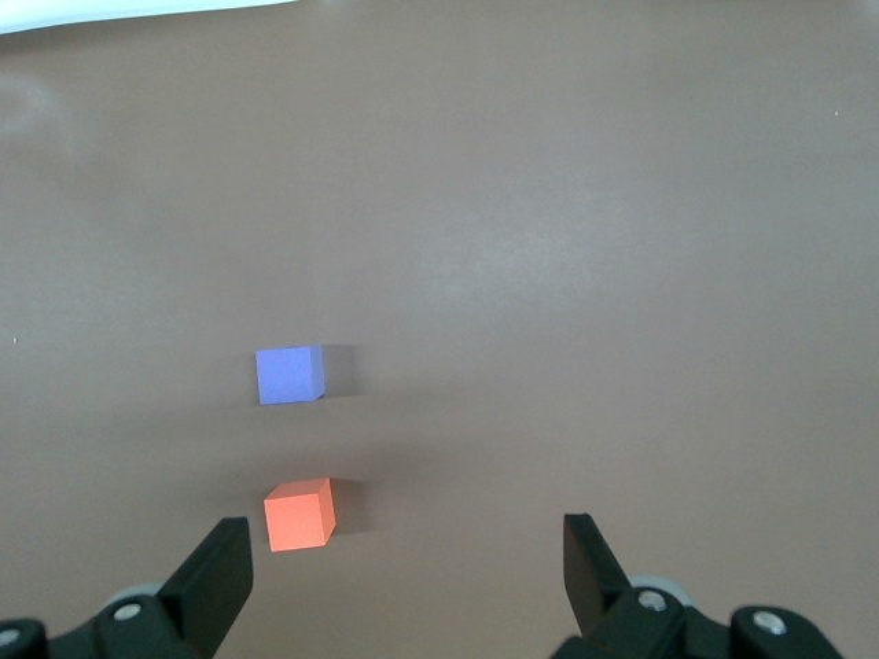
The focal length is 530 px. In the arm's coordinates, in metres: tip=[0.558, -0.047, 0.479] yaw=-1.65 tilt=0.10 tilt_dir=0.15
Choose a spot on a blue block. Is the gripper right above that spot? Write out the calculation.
Blue block: pixel (289, 371)
Spot straight below the gripper: (439, 371)
Gap right in the image ≈ -0.163 m
Gap up in the image ≈ 0.009 m
Image right, in the arm's axes = (cos(yaw), sin(yaw)) = (cos(-1.65), sin(-1.65)) = (-0.079, -0.997)
Image up, in the arm's axes = (-sin(yaw), cos(yaw)) = (0.997, -0.079)
Move = gap right * image right + gap up * image up = -0.163 * (-0.079, -0.997) + 0.009 * (0.997, -0.079) = (0.022, 0.162) m
New position = tip + move = (0.558, -0.047) + (0.022, 0.162) = (0.580, 0.115) m
Distance to move = sqrt(0.022^2 + 0.162^2) = 0.163 m
Lined up (within 0.02 m)? 0.163 >= 0.02, so no
